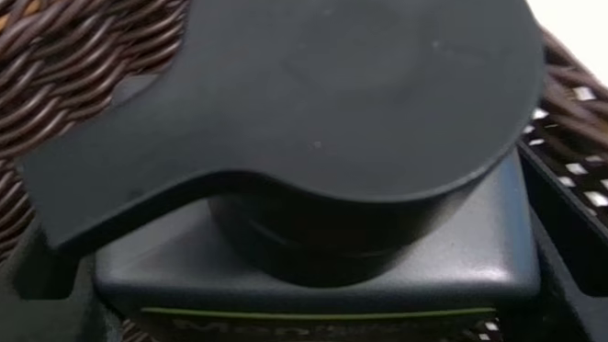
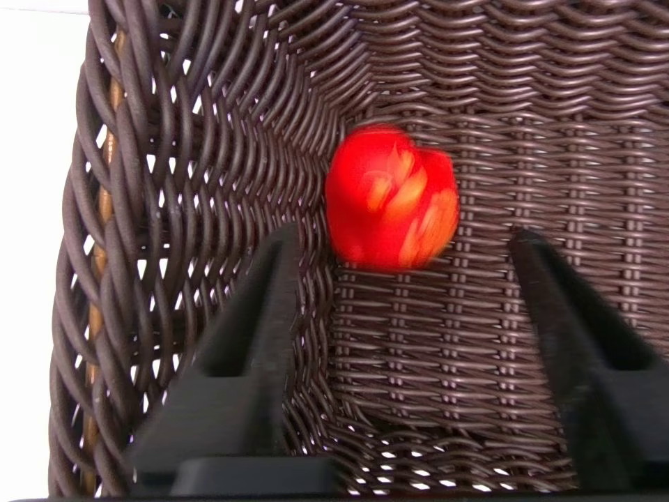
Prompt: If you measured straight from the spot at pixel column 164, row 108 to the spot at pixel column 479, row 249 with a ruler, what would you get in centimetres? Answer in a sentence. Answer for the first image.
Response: The Euclidean distance from the spot at pixel column 164, row 108 to the spot at pixel column 479, row 249 measures 5.3 centimetres.

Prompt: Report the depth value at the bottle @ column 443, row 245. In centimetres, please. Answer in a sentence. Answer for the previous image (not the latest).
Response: The camera sees the bottle @ column 443, row 245 at a depth of 8.9 centimetres.

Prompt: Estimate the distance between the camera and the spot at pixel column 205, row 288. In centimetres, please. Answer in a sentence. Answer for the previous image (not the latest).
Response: The camera is separated from the spot at pixel column 205, row 288 by 8.4 centimetres.

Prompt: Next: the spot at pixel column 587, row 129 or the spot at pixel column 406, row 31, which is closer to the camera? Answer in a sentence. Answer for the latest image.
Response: Between the spot at pixel column 587, row 129 and the spot at pixel column 406, row 31, the lens is nearest to the spot at pixel column 406, row 31.

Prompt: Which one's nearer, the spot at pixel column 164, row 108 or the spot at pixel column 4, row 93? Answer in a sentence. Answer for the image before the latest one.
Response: Comparing how far the spot at pixel column 164, row 108 and the spot at pixel column 4, row 93 are from the camera, the nearer is the spot at pixel column 164, row 108.

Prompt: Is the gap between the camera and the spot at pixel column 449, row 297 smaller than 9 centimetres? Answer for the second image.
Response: Nope

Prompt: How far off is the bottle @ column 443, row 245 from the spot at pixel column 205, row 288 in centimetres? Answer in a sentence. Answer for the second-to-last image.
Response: As the crow flies, the spot at pixel column 205, row 288 to the bottle @ column 443, row 245 is 3.5 centimetres.

